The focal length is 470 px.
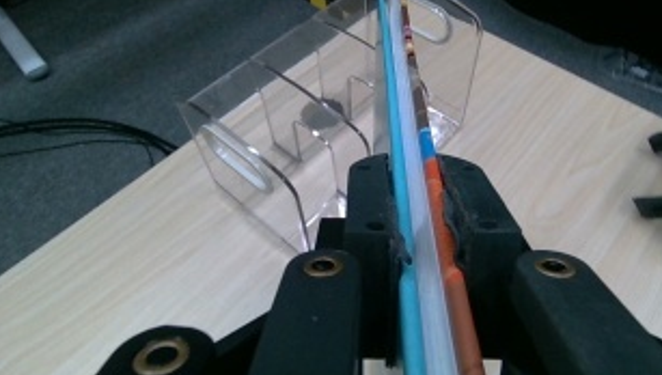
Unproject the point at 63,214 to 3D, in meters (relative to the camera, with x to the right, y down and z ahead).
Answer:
(-0.682, 0.068, 1.262)

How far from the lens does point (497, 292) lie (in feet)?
0.261

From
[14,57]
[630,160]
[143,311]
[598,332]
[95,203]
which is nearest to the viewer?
[598,332]

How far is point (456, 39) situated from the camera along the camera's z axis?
1.464 ft

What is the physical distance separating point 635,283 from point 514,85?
0.265m

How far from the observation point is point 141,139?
1384 millimetres

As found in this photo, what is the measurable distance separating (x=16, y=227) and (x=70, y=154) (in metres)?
0.240

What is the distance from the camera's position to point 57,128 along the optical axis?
1432 mm

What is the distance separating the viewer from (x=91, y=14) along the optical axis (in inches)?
68.77

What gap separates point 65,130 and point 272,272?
124.3 centimetres

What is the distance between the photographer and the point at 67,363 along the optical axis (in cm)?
41.4

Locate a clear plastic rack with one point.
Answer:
(281,128)

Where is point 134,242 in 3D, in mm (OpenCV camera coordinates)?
(-189, 53, 473)

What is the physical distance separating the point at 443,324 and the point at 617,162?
500 mm

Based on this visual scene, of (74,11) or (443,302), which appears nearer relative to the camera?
(443,302)

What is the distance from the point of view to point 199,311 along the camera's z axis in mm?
428

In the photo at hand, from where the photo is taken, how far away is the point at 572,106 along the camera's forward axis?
0.525 meters

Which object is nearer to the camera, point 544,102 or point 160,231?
point 160,231
